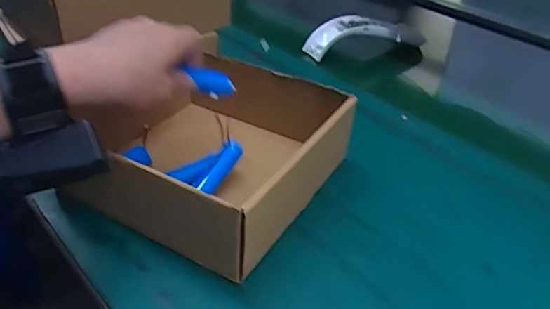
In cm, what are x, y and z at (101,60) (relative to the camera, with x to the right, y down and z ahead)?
(-12.9, -7.0, 35.8)

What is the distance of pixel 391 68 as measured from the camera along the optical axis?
2.441 ft

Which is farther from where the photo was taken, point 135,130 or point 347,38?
point 347,38

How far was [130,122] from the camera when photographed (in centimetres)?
46.7

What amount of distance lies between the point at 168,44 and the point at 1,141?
136mm

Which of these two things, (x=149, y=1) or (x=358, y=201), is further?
(x=149, y=1)

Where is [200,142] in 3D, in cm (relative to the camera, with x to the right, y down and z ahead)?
(-8.0, -1.3, 52.3)

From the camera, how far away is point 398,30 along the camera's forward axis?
0.684 m

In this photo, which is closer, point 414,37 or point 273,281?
point 273,281

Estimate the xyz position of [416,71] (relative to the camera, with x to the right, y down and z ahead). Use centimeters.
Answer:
(60.1, -35.3, 204.8)

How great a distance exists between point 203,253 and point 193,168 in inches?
3.98

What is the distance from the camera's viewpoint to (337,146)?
427 millimetres

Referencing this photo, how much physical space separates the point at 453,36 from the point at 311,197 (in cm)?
175.7

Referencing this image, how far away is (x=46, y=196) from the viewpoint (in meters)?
0.418

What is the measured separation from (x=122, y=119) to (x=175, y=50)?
4.19 inches

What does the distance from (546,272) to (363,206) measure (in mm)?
162

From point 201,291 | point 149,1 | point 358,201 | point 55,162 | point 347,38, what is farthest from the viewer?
point 347,38

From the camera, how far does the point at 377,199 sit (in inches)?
19.15

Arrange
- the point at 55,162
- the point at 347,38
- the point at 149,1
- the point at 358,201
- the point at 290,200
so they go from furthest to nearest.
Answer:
the point at 347,38 → the point at 149,1 → the point at 358,201 → the point at 290,200 → the point at 55,162

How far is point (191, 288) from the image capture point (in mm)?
353

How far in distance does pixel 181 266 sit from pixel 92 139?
0.379 ft

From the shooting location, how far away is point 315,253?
14.88 inches

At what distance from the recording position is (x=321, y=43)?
696 millimetres
